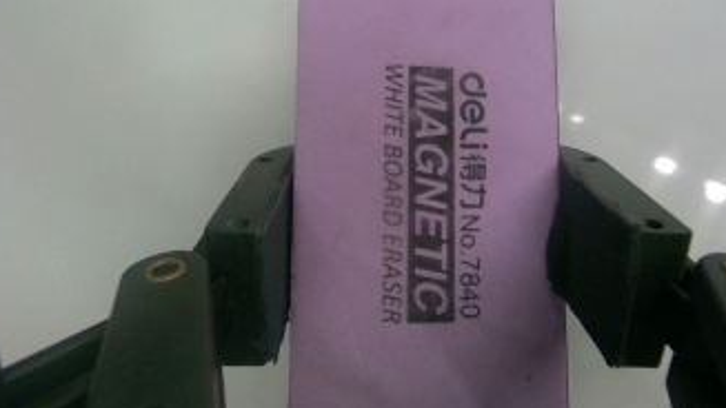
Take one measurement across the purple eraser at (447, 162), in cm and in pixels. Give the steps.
Physical size ≈ 4.8 cm
Edges: (296, 162), (556, 162)
Size in the image = 556 - 296 = 260 px
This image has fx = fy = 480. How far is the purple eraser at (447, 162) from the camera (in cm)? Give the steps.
Distance from the camera = focal length * physical size / size in the image = 480 * 4.8 / 260 = 8.9 cm
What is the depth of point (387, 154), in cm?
8.7
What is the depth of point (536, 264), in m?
0.09
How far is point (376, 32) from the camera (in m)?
0.09
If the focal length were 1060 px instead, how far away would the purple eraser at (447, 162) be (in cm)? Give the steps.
Distance from the camera = focal length * physical size / size in the image = 1060 * 4.8 / 260 = 19.6 cm
